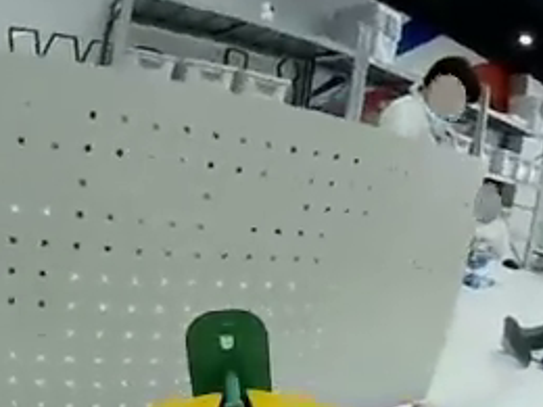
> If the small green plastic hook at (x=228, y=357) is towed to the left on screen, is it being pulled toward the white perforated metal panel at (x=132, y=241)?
yes
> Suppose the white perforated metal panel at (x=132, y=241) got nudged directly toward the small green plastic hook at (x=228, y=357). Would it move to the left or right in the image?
right
